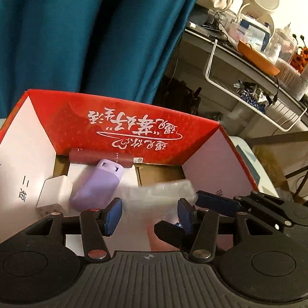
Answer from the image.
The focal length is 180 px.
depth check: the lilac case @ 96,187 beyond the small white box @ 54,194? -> Yes
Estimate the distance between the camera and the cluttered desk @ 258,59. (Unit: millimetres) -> 349
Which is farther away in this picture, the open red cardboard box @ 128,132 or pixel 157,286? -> open red cardboard box @ 128,132
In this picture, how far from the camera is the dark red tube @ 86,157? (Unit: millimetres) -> 252
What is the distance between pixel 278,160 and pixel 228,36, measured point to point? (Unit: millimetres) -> 1100
